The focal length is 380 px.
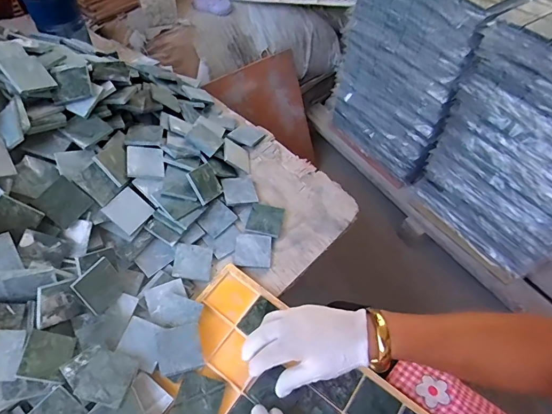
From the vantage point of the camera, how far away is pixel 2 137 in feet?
1.46

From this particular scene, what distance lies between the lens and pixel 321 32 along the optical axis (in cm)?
117.0

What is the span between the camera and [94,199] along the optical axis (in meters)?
0.48

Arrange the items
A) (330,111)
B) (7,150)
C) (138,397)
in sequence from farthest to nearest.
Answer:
(330,111)
(7,150)
(138,397)

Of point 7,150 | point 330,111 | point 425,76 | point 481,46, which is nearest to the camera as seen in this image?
point 7,150

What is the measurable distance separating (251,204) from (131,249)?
0.18 meters

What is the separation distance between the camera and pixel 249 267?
1.663 feet

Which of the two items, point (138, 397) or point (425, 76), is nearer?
point (138, 397)

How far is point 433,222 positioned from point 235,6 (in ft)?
2.66

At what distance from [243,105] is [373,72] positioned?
14.03 inches

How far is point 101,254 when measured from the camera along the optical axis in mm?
447

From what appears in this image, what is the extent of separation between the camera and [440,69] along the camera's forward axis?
90.1 cm

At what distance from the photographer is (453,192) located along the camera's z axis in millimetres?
1014

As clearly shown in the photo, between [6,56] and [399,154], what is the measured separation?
0.94 metres

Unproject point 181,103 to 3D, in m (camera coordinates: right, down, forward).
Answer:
(-0.159, -0.173, 0.639)

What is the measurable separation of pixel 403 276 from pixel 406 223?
15.5 centimetres

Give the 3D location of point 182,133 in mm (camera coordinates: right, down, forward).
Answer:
(-140, -110, 569)

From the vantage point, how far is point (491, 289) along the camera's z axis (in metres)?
0.99

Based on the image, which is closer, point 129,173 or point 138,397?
point 138,397

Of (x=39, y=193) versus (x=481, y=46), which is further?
(x=481, y=46)

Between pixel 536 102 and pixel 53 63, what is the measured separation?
0.84 meters

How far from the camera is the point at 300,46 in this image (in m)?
1.11

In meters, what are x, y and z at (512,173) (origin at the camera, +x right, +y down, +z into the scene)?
(0.520, -0.073, 0.848)
